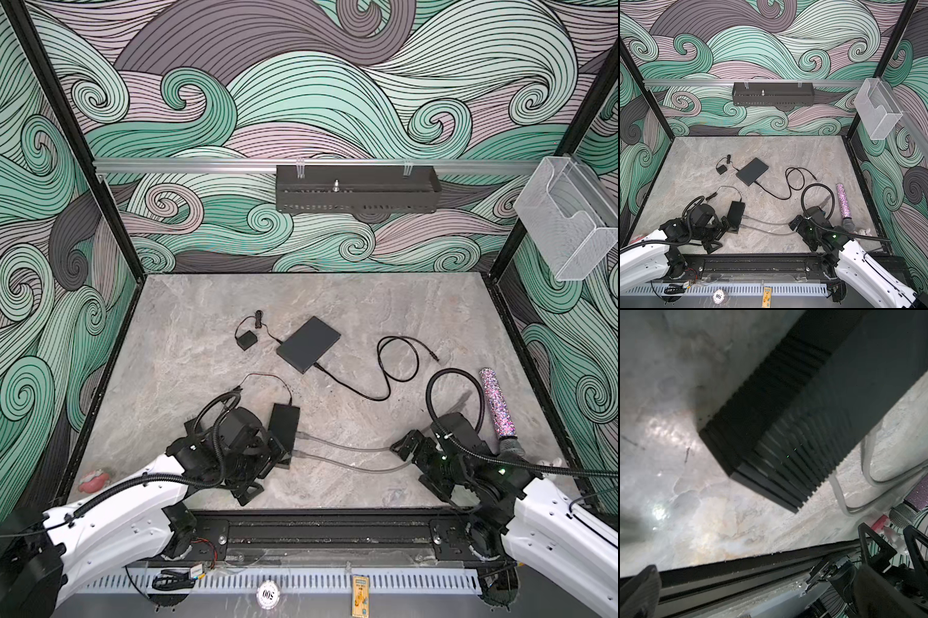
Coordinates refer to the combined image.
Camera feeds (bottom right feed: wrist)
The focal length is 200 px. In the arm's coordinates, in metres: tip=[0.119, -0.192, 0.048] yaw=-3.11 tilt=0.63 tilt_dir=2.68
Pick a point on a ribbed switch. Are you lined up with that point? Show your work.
Ribbed switch: pixel (785, 412)
Where the gripper would land if it went straight down: (715, 505)
Gap right in the image ≈ 0.022 m
Gap up in the image ≈ 0.065 m
Image right, in the arm's axes = (cos(yaw), sin(yaw)) = (cos(-3.11), sin(-3.11)) = (-1.000, -0.032)
Image up, in the arm's axes = (-sin(yaw), cos(yaw)) = (0.032, -1.000)
Move = gap right · image right + gap up · image up = 0.022 · (-1.000, -0.032) + 0.065 · (0.032, -1.000) = (-0.020, -0.066) m
Target = tip + move = (0.119, -0.192) + (-0.020, -0.066) = (0.099, -0.258) m
Length of the move = √((-0.020)² + (-0.066)²) = 0.069 m
Lined up (within 0.02 m)? 0.069 ≥ 0.02, so no
